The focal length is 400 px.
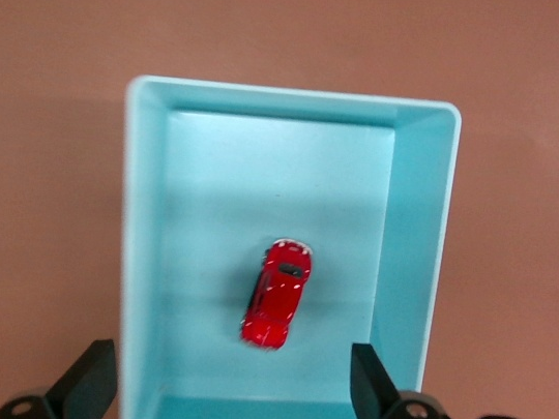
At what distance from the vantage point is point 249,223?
0.399 m

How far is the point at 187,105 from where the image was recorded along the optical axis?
1.175ft

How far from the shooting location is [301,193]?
39.9 centimetres

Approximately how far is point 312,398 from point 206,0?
0.414m

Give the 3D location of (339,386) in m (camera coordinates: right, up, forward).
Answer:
(0.064, -0.190, 0.432)

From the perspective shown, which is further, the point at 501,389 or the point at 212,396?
the point at 501,389

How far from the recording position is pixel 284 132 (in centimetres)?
38.8

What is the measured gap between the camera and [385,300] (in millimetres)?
400

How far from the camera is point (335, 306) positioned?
42.0 centimetres

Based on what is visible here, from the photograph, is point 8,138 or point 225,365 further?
point 225,365

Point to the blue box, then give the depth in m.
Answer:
(291, 98), 0.302 m

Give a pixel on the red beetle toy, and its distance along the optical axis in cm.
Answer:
(278, 294), 35.4 cm

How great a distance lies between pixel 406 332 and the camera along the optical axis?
14.00 inches

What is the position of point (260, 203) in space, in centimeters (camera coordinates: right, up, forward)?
(-1.9, 0.6, 39.6)

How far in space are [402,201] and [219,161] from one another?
0.580 ft

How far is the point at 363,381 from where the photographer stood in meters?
0.129

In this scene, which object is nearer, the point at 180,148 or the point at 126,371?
the point at 126,371

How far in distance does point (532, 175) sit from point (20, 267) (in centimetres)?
52.8

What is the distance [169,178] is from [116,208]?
2.38 inches
